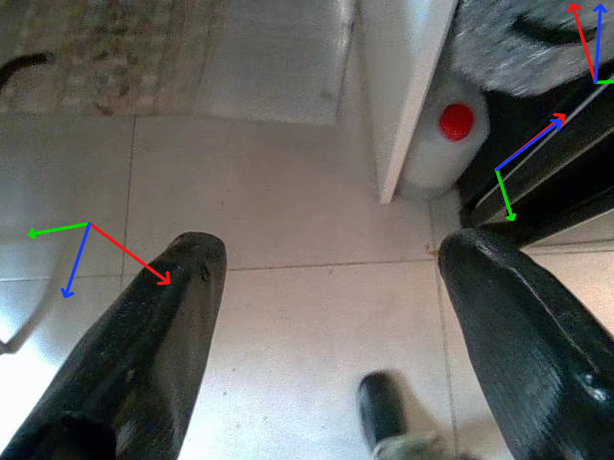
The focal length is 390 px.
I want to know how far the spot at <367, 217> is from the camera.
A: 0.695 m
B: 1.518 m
A
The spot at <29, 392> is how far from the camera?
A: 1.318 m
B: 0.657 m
B
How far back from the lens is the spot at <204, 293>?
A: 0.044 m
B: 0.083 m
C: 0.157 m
B
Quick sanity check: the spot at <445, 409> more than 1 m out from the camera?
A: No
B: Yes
A
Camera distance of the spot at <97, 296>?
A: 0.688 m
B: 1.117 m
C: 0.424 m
A
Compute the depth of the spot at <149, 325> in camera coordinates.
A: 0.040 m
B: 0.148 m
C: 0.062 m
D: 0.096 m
C
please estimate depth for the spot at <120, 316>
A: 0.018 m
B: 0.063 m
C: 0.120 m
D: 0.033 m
B
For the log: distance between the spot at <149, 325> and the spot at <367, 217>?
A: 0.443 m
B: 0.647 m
B
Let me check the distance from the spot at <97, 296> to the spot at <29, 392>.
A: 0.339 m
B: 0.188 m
B
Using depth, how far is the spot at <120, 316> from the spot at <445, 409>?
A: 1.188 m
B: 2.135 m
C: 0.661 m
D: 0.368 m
C
